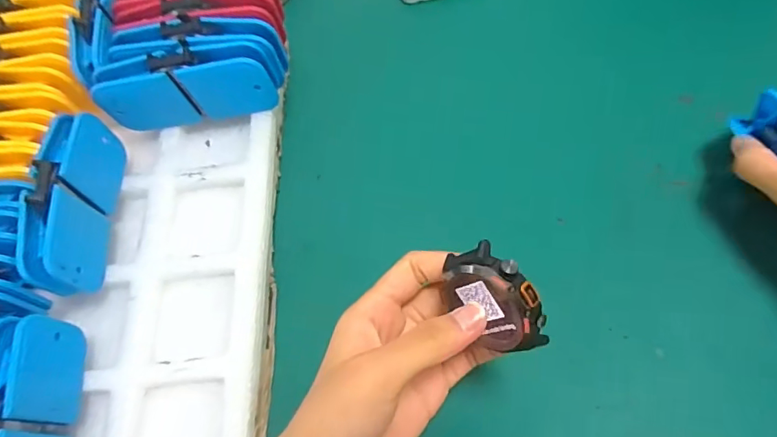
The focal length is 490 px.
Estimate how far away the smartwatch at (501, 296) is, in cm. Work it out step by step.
Edges: (448, 254), (542, 346)
True size ≈ 5.9 cm
Apparent size = sqrt((542 - 448)^2 + (346 - 254)^2) = 132 px
Distance = focal length * true size / apparent size = 490 * 5.9 / 132 = 21.9 cm
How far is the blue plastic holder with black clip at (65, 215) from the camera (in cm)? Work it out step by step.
Edges: (87, 113), (51, 293)
True size ≈ 11.5 cm
Apparent size = sqrt((87 - 51)^2 + (293 - 113)^2) = 184 px
Distance = focal length * true size / apparent size = 490 * 11.5 / 184 = 30.6 cm
